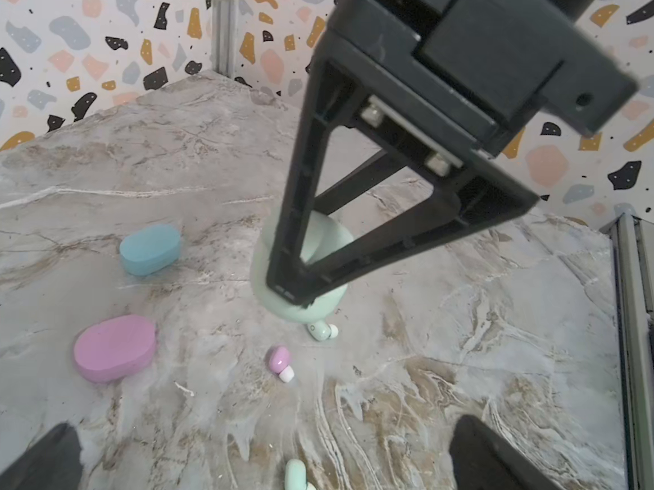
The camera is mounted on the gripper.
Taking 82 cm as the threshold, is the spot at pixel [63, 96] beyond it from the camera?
No
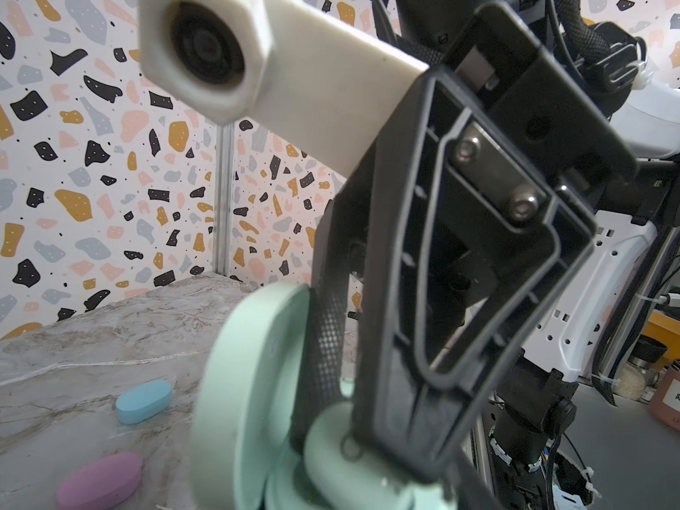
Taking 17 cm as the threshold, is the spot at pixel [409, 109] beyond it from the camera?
No
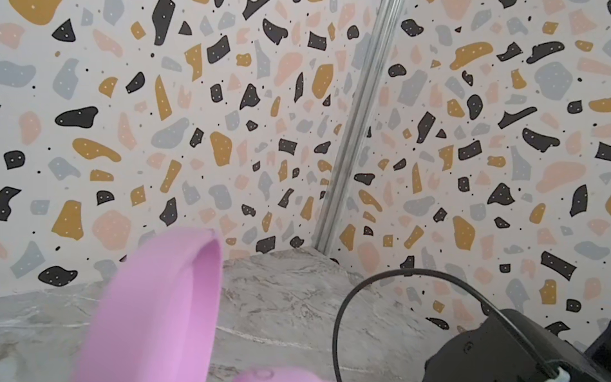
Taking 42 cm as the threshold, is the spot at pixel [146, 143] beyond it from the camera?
Yes
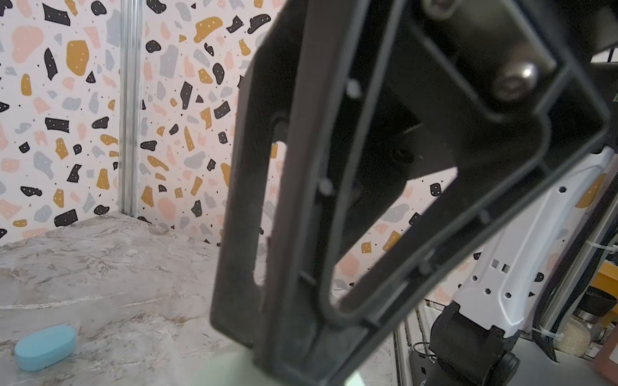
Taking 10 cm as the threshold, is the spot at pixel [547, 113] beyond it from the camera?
No
